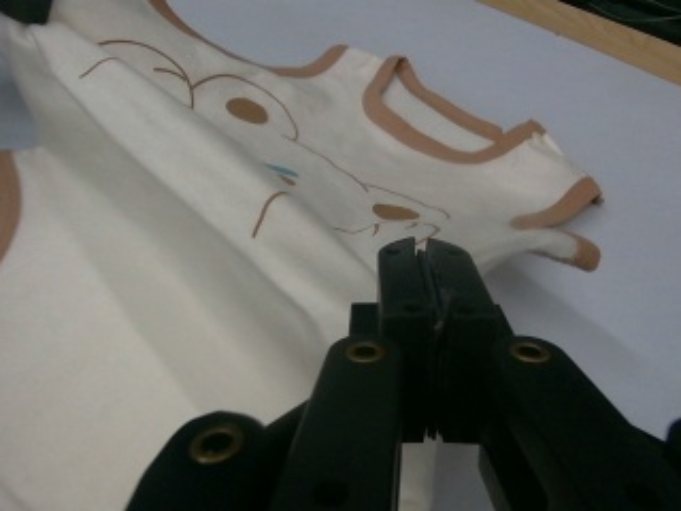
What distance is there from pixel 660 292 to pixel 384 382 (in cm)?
20.3

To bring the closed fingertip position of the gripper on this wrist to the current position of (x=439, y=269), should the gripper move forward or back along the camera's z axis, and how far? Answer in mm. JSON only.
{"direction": "back", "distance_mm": 21}

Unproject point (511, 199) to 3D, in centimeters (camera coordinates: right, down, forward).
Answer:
(9.2, -3.0, 24.1)

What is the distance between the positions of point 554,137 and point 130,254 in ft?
0.813

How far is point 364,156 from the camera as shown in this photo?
274mm

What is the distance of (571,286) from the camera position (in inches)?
8.30

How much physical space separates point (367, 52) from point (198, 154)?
0.226 meters

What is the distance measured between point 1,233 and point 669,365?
32.6cm

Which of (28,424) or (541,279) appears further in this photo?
(541,279)

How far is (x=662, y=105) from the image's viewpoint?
0.964 feet

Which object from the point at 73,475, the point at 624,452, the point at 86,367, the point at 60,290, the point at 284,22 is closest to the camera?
the point at 624,452

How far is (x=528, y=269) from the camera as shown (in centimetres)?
21.9

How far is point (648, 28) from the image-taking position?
153.9 centimetres

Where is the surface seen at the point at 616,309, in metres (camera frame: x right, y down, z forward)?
(0.126, 0.025, 0.202)

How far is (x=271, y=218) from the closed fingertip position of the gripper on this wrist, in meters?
0.056

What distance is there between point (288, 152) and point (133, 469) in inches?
6.84

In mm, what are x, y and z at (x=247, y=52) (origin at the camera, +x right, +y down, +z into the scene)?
(-69, -153, 353)

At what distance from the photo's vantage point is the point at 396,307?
7.9 cm

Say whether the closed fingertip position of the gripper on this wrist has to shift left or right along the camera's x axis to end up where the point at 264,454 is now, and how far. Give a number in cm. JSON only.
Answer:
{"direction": "left", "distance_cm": 2.6}

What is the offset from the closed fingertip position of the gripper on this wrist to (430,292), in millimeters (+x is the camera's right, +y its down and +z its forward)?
(0, 1, -25)

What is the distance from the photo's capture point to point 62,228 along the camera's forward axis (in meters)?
0.250

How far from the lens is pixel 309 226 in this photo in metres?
0.142

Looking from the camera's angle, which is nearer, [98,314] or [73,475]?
[73,475]

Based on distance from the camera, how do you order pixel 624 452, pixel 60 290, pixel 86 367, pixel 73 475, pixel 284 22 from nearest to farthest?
pixel 624 452, pixel 73 475, pixel 86 367, pixel 60 290, pixel 284 22

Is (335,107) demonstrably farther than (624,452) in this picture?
Yes

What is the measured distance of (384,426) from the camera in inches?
2.23

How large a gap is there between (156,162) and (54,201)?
12.7cm
